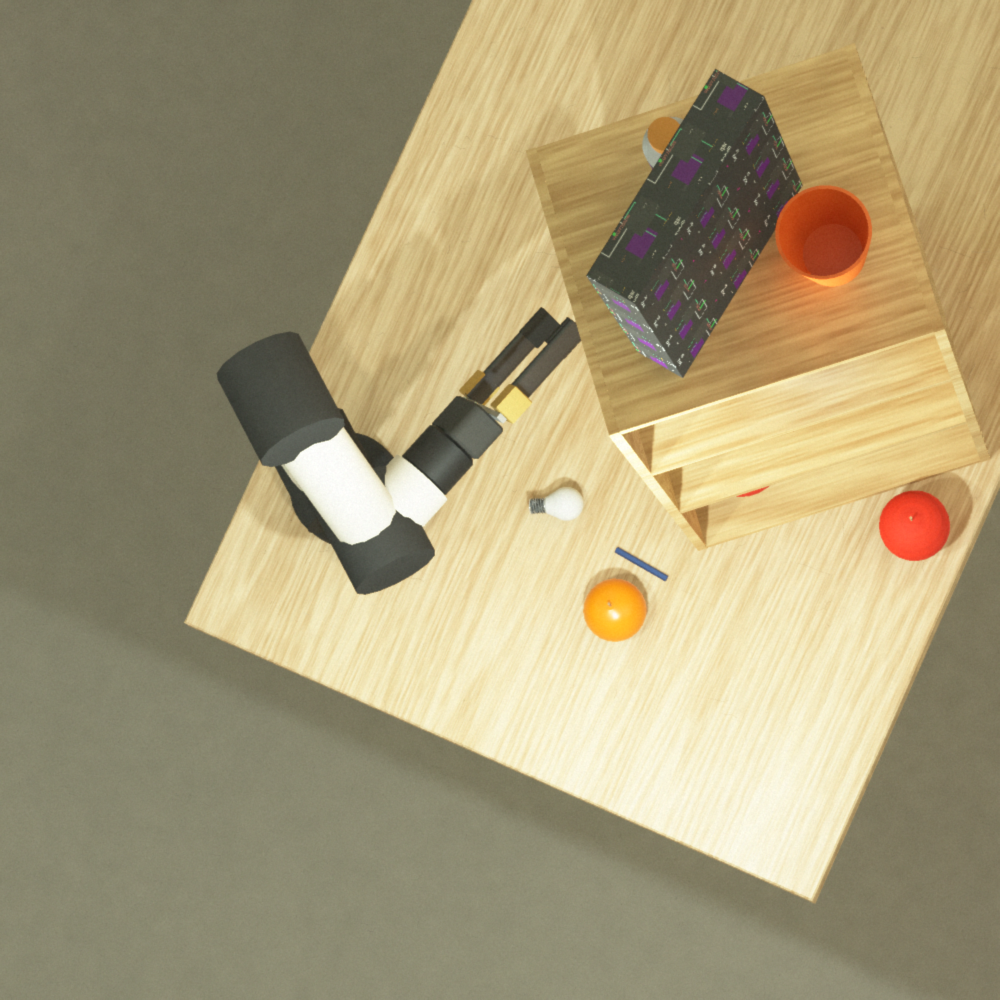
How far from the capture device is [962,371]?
13.777 ft

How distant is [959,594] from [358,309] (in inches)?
39.82

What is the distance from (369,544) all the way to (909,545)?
1.751 ft

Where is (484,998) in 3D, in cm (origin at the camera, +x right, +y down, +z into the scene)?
(-1.9, 59.5, 502.0)

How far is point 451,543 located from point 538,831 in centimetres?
85.5

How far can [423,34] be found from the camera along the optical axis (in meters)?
5.263

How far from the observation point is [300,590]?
4.293 m

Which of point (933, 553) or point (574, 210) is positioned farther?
point (933, 553)

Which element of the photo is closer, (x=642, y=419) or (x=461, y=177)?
(x=642, y=419)

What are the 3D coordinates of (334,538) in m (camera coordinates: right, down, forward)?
(-0.160, 0.037, 4.077)

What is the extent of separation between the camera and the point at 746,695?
418.9 cm

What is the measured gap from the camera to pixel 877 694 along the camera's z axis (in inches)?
163.99

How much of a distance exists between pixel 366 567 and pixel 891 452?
552 millimetres

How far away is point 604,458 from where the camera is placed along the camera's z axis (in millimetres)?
4261

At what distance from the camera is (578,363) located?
4.285 m

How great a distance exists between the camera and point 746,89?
3.417 meters

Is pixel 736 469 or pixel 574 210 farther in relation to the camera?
pixel 736 469
